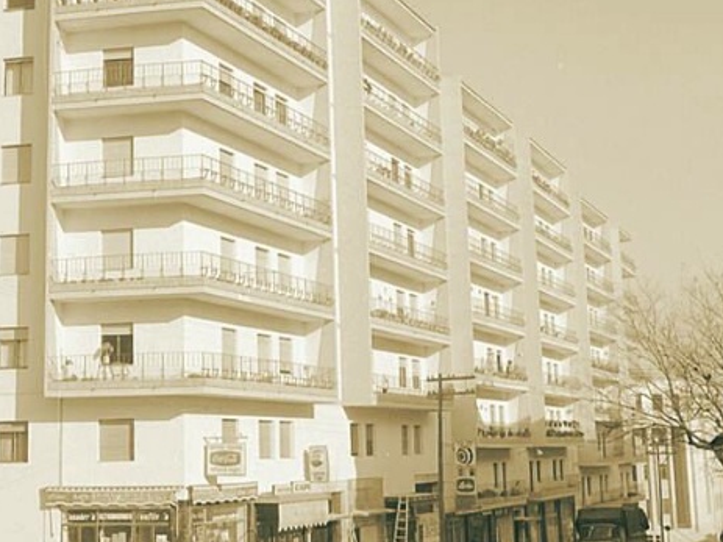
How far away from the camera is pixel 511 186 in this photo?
72.5 metres

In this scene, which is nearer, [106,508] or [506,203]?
[106,508]

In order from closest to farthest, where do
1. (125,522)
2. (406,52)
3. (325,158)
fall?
(125,522), (325,158), (406,52)

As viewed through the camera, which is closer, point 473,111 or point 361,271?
point 361,271

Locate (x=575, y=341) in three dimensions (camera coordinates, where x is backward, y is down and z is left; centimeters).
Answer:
(-8002, 491, -1487)

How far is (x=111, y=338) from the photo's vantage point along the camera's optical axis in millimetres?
37180

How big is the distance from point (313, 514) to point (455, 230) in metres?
21.8

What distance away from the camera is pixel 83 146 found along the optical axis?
126 feet

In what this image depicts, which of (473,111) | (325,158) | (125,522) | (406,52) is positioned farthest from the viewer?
(473,111)

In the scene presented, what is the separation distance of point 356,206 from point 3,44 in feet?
49.3

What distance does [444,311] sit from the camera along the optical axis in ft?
183

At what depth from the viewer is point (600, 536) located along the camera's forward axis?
5040 centimetres

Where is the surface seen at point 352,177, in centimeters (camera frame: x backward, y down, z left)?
(-4601, -380, 39)

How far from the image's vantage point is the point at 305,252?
44.7m

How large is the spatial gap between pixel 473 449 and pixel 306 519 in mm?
15086

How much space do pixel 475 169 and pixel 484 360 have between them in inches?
449

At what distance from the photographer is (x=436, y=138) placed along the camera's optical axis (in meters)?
56.5

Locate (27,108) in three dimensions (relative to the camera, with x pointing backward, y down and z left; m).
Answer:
(-38.81, -5.67, 11.64)

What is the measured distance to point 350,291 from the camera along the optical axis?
45632mm

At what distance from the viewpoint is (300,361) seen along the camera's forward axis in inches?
1716

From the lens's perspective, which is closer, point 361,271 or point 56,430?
point 56,430

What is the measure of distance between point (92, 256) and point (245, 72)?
9.48m

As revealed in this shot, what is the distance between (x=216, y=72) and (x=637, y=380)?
757 inches
